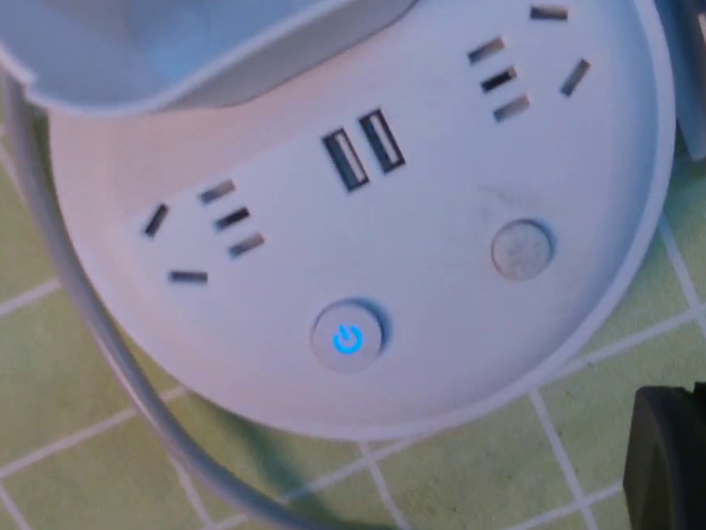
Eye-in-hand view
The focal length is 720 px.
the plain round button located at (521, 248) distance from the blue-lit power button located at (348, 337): 4 cm
